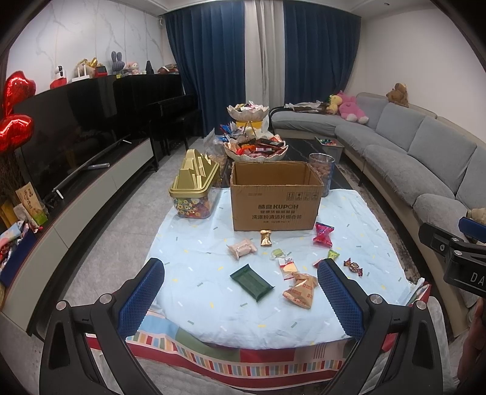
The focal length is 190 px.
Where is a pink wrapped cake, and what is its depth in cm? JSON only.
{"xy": [242, 248], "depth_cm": 45.6}
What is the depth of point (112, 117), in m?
1.37
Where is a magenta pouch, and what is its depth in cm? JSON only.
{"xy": [323, 233], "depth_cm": 47.2}
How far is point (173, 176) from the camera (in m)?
1.75
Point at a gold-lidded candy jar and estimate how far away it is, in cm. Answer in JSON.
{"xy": [194, 188], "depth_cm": 53.3}
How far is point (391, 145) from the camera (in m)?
1.31
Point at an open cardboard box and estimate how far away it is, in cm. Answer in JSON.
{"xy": [275, 197], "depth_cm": 45.7}
